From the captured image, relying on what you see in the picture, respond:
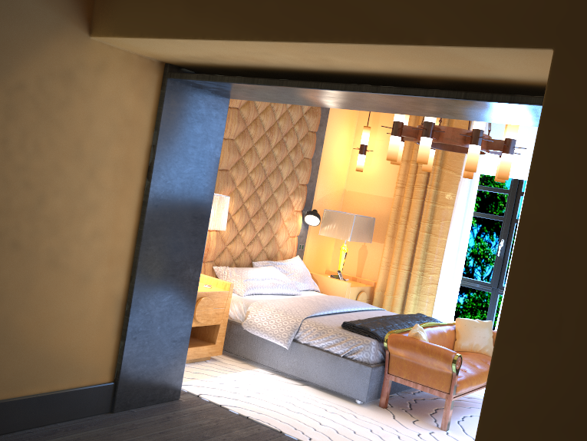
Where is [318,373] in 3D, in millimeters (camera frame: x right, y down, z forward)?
(206, 1247, 5502)

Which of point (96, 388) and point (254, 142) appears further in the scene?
point (254, 142)

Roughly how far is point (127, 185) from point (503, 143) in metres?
2.93

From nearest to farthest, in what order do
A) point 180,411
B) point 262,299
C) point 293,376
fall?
point 180,411 → point 293,376 → point 262,299

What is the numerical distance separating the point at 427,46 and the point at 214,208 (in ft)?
11.0

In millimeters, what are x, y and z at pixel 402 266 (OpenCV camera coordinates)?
(1222, 512, 7592)

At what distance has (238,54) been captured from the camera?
345cm

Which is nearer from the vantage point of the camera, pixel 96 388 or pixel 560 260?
pixel 560 260

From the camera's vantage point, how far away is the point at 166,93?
13.8 feet

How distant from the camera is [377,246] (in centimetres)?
805

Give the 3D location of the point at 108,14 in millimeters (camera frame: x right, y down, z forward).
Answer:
(-980, -1087, 3666)

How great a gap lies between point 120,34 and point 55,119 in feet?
1.87

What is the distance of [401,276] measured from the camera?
7.59 metres

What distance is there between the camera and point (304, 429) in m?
4.55

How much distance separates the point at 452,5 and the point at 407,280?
533cm

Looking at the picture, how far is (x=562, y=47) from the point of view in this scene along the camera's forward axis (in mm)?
2286

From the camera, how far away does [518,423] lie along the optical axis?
7.48ft

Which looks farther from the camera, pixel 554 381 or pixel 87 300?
pixel 87 300

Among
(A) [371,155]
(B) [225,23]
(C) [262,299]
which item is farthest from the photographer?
(A) [371,155]

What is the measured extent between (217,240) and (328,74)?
3.24 metres

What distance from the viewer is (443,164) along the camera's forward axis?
749cm

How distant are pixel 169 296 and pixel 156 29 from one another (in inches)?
70.6

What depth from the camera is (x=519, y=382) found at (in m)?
2.29
